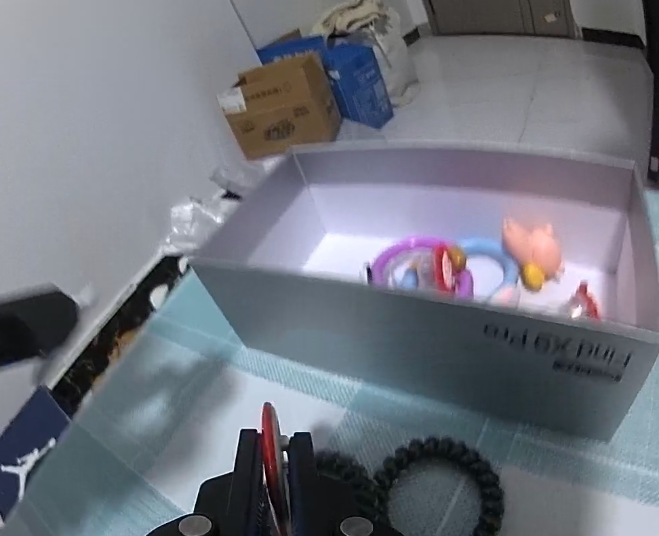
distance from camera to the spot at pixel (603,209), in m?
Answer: 0.163
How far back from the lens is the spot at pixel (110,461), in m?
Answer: 0.179
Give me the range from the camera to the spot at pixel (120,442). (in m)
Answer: 0.187
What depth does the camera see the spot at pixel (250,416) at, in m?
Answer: 0.181
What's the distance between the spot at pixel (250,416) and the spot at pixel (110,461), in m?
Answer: 0.084
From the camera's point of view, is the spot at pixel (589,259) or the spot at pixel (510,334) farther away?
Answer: spot at pixel (589,259)
